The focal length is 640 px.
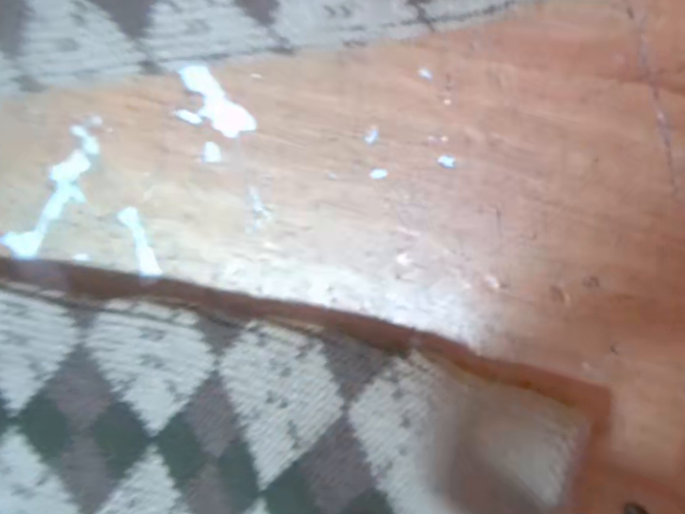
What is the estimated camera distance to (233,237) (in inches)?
4.96

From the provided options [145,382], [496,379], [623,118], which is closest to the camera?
[623,118]

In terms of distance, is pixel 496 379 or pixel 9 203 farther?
pixel 9 203

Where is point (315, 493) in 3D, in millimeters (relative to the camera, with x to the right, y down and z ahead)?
(-3, 41, 130)

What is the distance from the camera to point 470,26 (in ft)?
0.314

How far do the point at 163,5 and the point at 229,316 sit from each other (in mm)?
54

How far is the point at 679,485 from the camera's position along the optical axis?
9.8cm

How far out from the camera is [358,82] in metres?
0.107

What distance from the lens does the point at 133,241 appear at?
13.7cm

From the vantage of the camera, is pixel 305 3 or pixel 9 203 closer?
pixel 305 3

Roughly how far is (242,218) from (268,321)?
1.8 centimetres

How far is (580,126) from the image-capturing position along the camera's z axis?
0.092m

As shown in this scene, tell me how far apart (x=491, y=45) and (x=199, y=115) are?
55 mm

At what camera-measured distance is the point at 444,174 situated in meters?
0.104

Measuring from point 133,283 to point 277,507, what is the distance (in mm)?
49

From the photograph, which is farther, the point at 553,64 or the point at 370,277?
the point at 370,277

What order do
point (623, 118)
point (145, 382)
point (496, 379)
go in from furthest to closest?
point (145, 382)
point (496, 379)
point (623, 118)

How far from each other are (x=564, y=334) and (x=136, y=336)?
85 mm

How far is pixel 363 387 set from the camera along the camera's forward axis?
12.1 cm

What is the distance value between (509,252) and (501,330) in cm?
1.3

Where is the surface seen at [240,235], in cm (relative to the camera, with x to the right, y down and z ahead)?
(-1.7, -0.4, 12.5)

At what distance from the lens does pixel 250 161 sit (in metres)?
0.120

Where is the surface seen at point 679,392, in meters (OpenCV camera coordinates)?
(0.053, 0.020, 0.094)
